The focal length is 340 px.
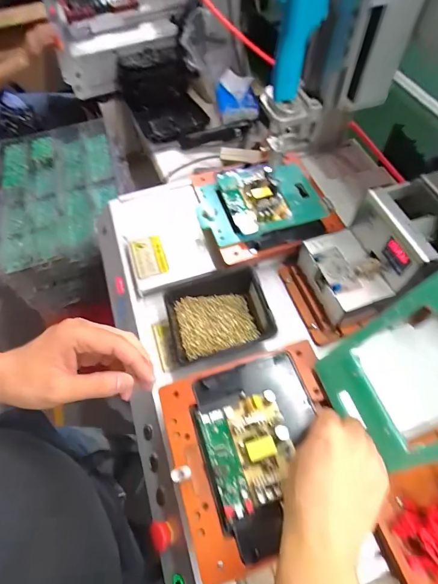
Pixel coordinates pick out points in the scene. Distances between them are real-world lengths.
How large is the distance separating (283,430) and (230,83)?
0.911 m

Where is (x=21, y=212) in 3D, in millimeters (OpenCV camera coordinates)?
(-550, -222, 946)

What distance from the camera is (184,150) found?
967 mm

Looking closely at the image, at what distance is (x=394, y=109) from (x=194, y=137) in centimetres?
49.5

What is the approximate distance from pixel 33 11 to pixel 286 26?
5.278ft

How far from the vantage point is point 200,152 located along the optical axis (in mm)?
934

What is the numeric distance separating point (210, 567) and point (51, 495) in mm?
164

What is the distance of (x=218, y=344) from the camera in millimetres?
474

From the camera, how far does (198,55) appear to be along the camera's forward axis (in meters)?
0.917

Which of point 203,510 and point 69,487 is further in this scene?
point 203,510

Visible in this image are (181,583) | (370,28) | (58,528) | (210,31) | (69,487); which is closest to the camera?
(58,528)

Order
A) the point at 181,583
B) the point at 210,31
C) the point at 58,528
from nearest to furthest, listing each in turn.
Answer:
the point at 58,528 → the point at 181,583 → the point at 210,31

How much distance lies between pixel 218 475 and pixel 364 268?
30.8 cm

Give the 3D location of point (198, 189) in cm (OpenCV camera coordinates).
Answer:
(-3.5, -17.6, 58.1)

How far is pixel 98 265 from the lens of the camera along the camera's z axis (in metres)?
0.879

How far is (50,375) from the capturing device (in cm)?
29.0

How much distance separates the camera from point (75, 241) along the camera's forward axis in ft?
2.879

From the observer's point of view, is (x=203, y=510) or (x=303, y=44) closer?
(x=203, y=510)

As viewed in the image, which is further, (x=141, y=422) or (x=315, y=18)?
(x=141, y=422)

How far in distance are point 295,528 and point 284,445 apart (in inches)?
4.03

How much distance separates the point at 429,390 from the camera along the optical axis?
0.462 meters

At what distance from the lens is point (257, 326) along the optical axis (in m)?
0.504

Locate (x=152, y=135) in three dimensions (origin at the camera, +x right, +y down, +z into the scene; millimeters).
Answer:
(-187, -440, 952)
